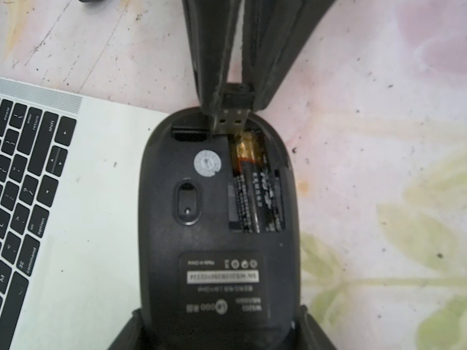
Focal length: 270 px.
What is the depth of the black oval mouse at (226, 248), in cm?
8.8
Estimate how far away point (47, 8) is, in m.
0.222
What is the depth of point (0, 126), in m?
0.209
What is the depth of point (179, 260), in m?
0.087
